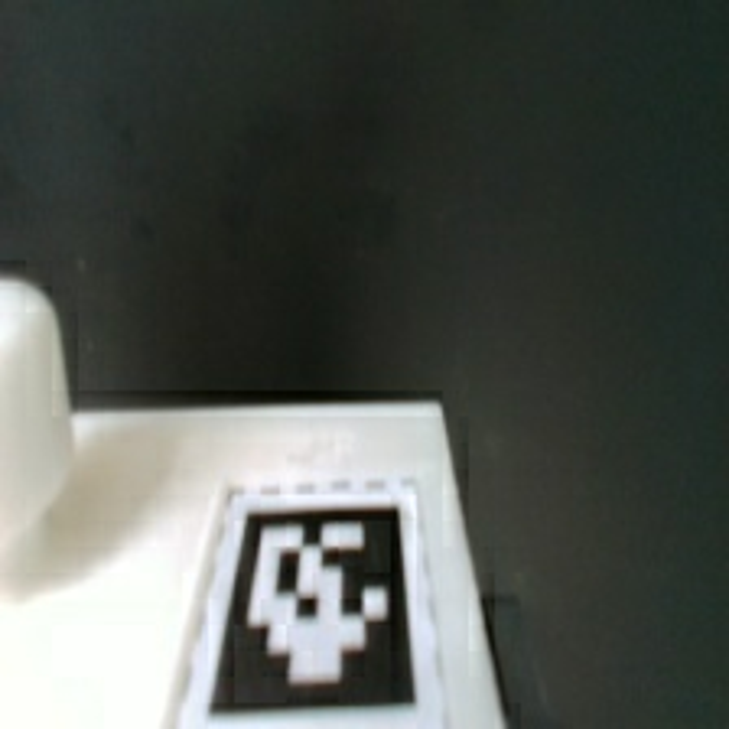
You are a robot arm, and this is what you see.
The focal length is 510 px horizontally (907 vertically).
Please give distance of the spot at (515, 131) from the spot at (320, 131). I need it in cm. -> 4.9 cm
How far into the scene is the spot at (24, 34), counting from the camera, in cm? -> 12.2 cm
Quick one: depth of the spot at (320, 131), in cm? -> 12.9 cm
